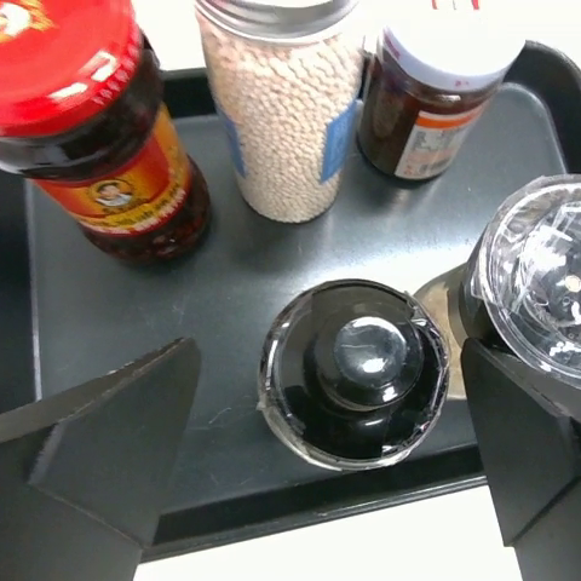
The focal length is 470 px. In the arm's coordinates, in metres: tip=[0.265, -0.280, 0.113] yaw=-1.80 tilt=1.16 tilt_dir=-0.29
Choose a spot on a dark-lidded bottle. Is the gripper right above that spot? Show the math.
Dark-lidded bottle: at (354, 372)
Going straight down, the gripper lands at: (328, 349)
Gap right in the picture ≈ 0.003 m
Gap up in the picture ≈ -0.012 m
Picture right, in the arm's axes = (cos(yaw), sin(yaw)) = (cos(-1.80), sin(-1.80)) = (-0.227, -0.974)
Picture up, in the arm's axes = (-sin(yaw), cos(yaw)) = (0.974, -0.227)
Move = gap right × picture right + gap up × picture up = 0.003 × (-0.227, -0.974) + (-0.012) × (0.974, -0.227) = (-0.012, 0.000) m
New position = tip + move = (0.265, -0.280) + (-0.012, 0.000) = (0.253, -0.280) m
Distance to move = √((-0.012)² + 0.000²) = 0.012 m
Lined up (within 0.02 m)? 0.012 < 0.02, so yes
